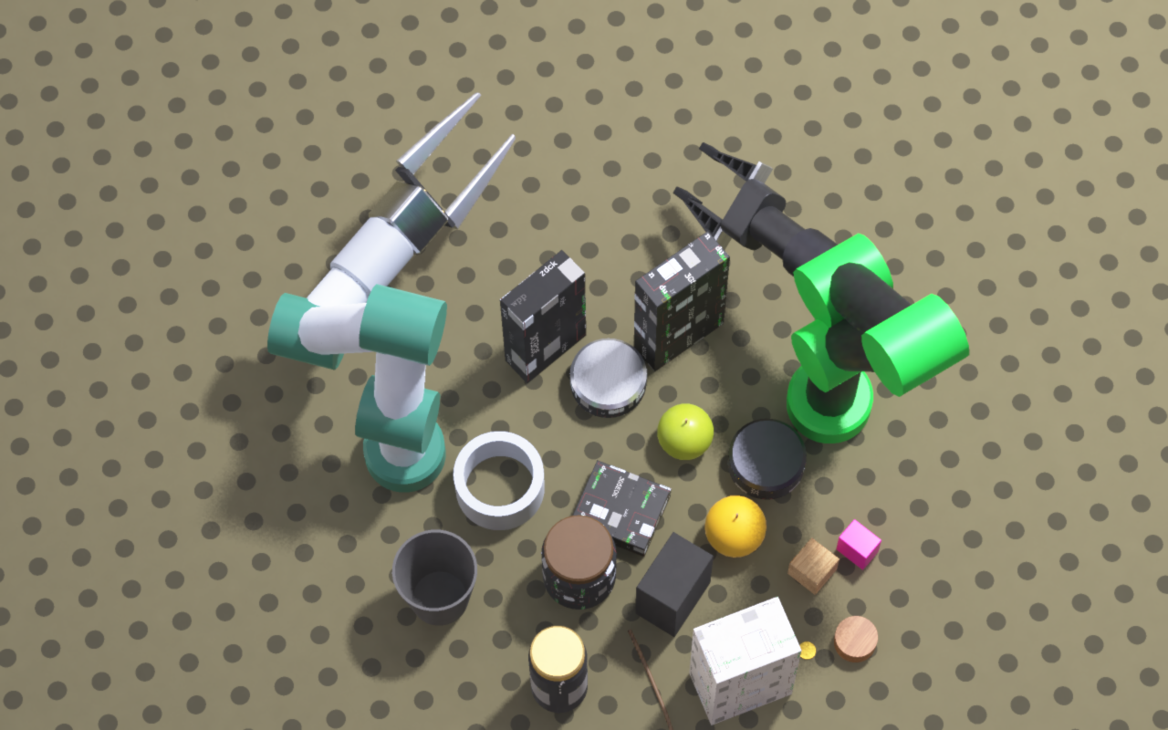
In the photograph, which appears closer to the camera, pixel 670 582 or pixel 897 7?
pixel 670 582

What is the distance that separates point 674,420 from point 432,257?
35.5 centimetres

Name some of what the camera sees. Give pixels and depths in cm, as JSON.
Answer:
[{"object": "coin", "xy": [808, 650], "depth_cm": 302.0}, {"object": "box", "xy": [681, 301], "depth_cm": 301.1}]

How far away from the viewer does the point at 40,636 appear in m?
3.035

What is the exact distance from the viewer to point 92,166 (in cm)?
324.8

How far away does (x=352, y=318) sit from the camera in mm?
2927

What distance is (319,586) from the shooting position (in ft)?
10.020

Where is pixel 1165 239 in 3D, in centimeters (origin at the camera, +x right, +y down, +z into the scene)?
(66.3, -14.3, 320.2)

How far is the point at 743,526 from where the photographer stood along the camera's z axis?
301.3 cm

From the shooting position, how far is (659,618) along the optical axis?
2.999 metres

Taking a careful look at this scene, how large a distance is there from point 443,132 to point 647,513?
0.476 metres

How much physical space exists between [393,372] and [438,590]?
27.7 cm

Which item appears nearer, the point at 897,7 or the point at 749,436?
the point at 749,436

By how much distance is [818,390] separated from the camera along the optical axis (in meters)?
3.031

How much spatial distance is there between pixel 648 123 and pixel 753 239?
0.926 feet

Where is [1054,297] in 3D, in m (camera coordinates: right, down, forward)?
(0.532, -0.077, 3.176)

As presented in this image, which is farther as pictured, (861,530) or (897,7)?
(897,7)

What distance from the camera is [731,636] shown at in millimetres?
2858
